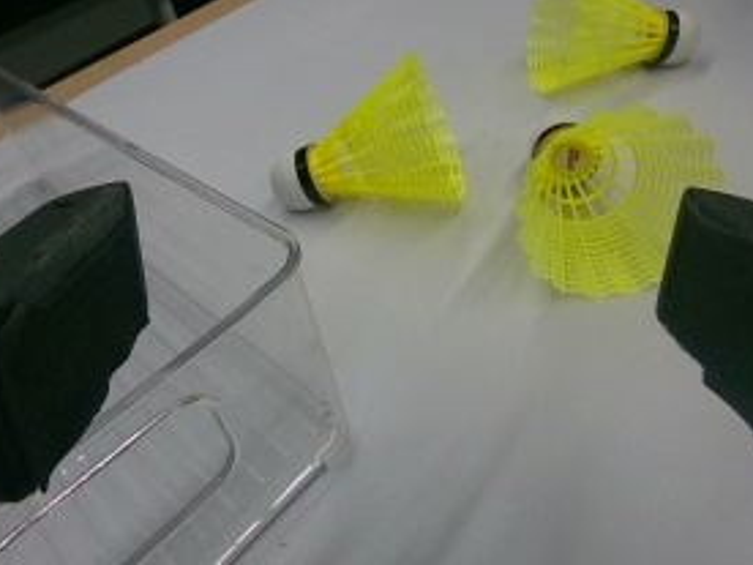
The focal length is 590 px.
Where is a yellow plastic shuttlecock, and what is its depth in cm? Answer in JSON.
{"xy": [615, 167], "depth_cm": 22.0}
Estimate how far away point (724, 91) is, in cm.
28.4
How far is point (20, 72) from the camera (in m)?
1.611
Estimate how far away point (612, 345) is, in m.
0.190
